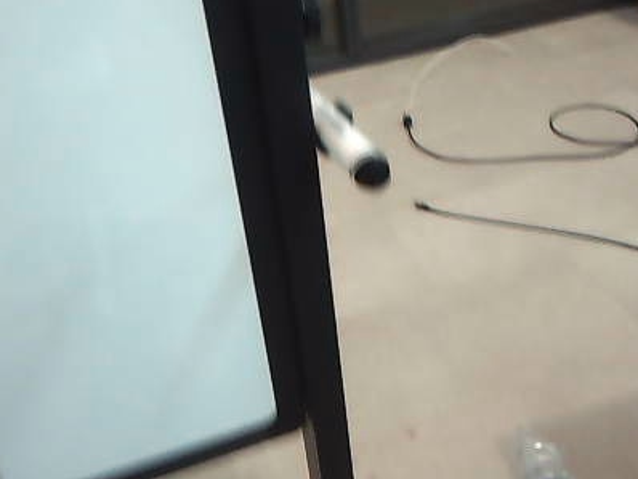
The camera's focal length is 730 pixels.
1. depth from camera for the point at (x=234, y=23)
28.5cm.
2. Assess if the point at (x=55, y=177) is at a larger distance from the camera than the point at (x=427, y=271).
No.
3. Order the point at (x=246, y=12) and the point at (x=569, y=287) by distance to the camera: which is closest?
The point at (x=246, y=12).
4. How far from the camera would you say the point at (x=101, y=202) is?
31.6cm.
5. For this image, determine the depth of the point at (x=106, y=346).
35.5cm.
